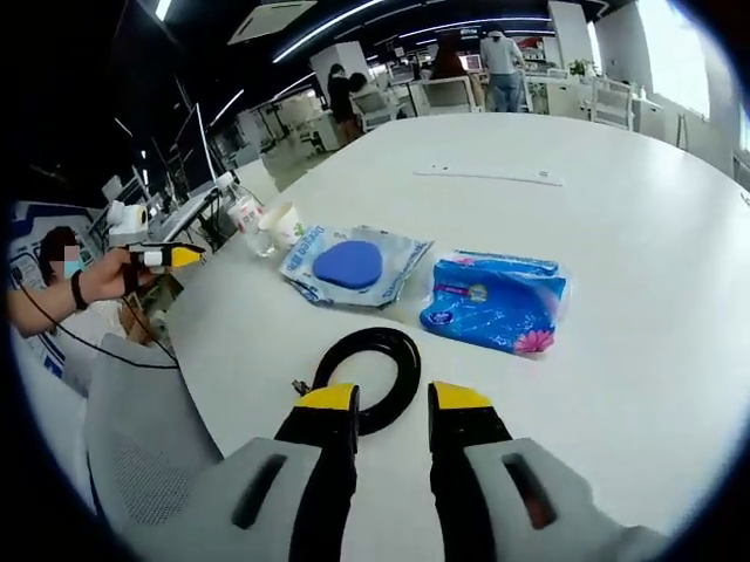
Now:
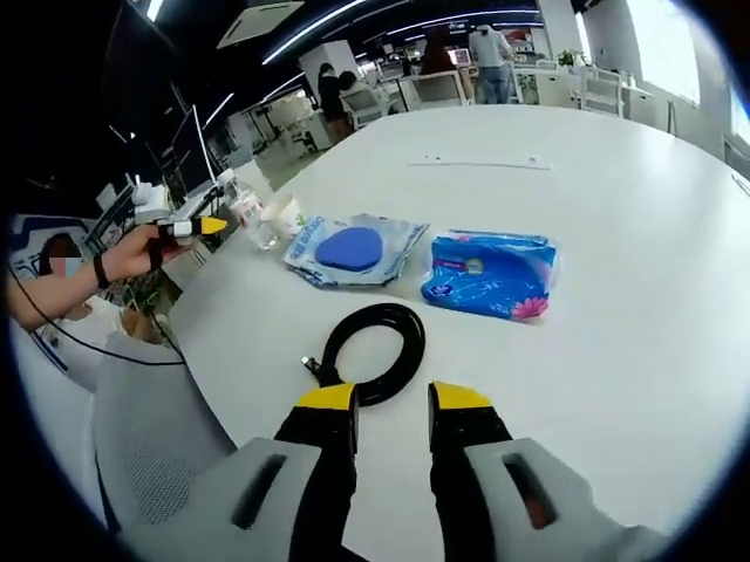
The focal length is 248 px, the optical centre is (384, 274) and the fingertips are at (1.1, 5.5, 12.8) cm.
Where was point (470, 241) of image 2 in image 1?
[475, 266]
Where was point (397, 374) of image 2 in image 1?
[391, 403]
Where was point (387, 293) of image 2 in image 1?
[383, 316]
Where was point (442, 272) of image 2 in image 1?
[443, 297]
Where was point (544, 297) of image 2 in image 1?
[549, 331]
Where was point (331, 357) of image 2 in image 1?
[322, 381]
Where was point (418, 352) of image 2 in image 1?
[413, 382]
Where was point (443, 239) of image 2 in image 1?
[446, 263]
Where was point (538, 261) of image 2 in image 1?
[546, 291]
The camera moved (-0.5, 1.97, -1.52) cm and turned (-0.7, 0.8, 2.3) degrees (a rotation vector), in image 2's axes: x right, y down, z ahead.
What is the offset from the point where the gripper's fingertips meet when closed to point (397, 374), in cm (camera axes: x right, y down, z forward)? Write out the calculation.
Same point in image 1: (391, 403)
Lens distortion: too large to triangulate
Depth by eye ≈ 19.6 cm
Right of the camera ≈ 1.1 cm
Down from the camera ≈ 8.3 cm
Offset = (right, down, depth) − fingertips = (1.1, 8.3, 19.6) − (1.1, 5.5, 12.8) = (0.0, 2.8, 6.8) cm
Between the fingers? no
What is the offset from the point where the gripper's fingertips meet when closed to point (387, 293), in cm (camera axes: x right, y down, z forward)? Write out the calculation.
Same point in image 1: (383, 316)
Lens distortion: small
With the camera's turn undone = (383, 316) rotated by (0.7, -0.8, -2.3) degrees = (381, 313)
Parallax in y = 313 − 293 = 20 px
Pixels from centre = 313 − 274 = 39 px
Depth = (focal length × move down − pixels from centre × move ahead) / parallax = (248 × 1.97 − 39 × (-1.52)) / 20 = (488.56 − (-59.28)) / 20 = 547.84 / 20 = 27.4 cm
Right of the camera = (x − centre x) × depth / focal length = (387 − 384) × 27.4 / 248 = 0.3 cm
Down from the camera = (y − centre y) × depth / focal length = (293 − 274) × 27.4 / 248 = 2.1 cm
Offset = (right, down, depth) − fingertips = (0.3, 2.1, 27.4) − (1.1, 5.5, 12.8) = (-0.8, -3.4, 14.6) cm
Between the fingers? no
